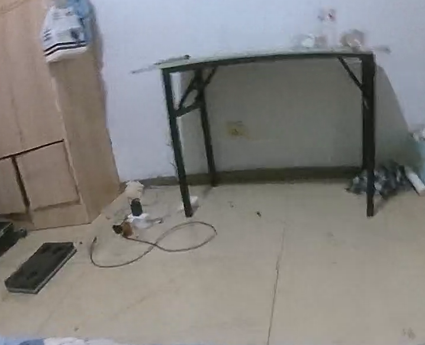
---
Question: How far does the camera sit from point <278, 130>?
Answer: 7 ft.

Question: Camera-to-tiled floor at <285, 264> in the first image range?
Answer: 4 ft.

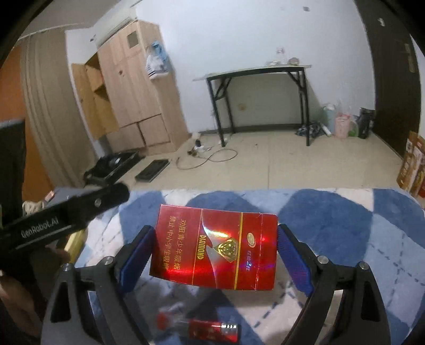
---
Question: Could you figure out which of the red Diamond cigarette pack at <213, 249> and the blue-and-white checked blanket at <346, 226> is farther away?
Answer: The blue-and-white checked blanket.

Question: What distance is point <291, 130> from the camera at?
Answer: 6 ft.

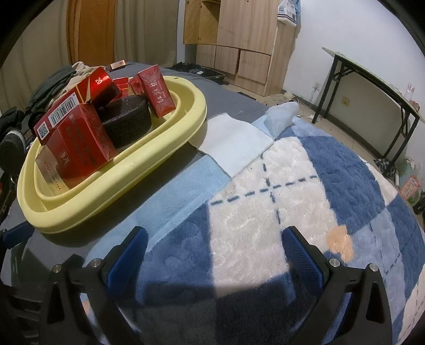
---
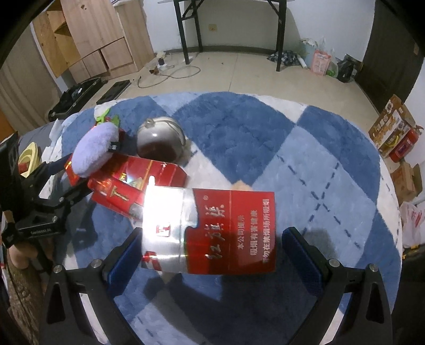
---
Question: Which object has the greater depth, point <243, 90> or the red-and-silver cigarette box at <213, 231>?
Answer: Point <243, 90>.

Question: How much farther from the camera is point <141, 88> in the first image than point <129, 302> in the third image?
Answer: 7 ft.

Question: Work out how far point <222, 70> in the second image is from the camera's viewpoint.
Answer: 5 ft.

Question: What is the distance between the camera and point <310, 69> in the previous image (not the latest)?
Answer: 4 ft.

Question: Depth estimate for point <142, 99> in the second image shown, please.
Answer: 5 ft.

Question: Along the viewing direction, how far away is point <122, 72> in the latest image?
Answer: 5 ft.

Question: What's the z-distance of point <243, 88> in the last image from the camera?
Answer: 4 ft.

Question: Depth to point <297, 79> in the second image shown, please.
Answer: 4 ft.

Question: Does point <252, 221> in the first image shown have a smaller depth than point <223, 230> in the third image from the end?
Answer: No.

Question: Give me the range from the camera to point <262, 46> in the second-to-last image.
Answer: 4 ft.

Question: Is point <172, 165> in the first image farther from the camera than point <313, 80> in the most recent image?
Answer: Yes.

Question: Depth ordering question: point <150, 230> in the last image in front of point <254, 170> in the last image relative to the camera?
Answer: Yes.

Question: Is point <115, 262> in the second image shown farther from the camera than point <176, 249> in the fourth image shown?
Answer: No.

